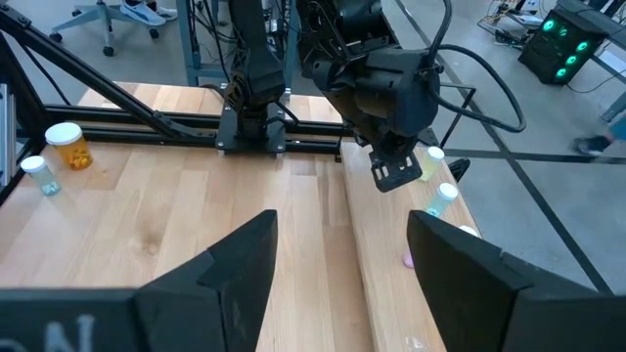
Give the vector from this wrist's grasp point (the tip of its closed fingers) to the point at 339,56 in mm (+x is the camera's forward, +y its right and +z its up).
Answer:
(202, 17, 133)

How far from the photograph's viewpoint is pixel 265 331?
389mm

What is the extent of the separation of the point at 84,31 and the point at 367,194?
2831 mm

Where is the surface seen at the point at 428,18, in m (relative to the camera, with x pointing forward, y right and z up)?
(3.611, 1.349, 1.778)

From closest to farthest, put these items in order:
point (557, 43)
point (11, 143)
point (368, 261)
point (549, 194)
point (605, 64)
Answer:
point (368, 261) → point (11, 143) → point (549, 194) → point (557, 43) → point (605, 64)

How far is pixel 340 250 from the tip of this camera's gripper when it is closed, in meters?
0.386

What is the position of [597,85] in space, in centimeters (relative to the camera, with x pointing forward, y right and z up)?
(300.4, 274.9, 83.5)

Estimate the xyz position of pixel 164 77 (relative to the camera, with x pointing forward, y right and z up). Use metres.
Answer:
(2.102, -0.985, 0.633)

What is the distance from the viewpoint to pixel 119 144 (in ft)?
1.861

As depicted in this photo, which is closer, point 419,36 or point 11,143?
point 11,143

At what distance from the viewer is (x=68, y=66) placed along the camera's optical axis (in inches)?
18.18

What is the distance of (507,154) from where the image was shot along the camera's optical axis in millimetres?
2070

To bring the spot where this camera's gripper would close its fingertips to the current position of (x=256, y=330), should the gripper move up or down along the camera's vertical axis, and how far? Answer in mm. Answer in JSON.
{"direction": "down", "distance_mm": 23}

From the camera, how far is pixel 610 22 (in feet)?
9.512

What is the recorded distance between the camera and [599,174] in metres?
2.056

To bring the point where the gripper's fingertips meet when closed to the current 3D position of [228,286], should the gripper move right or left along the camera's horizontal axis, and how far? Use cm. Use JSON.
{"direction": "left", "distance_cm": 2.7}

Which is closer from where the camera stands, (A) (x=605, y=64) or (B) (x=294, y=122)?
(B) (x=294, y=122)

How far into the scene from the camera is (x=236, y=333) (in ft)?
0.224

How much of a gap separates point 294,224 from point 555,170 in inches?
87.22

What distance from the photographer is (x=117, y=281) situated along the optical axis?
0.406 m

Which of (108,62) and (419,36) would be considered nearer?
(108,62)

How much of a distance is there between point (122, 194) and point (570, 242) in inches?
80.18

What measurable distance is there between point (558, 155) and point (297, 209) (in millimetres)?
2359

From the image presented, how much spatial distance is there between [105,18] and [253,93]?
2515 mm

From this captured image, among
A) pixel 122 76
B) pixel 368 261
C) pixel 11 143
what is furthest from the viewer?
pixel 122 76

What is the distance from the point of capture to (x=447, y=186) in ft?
1.495

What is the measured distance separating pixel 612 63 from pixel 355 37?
13.271 ft
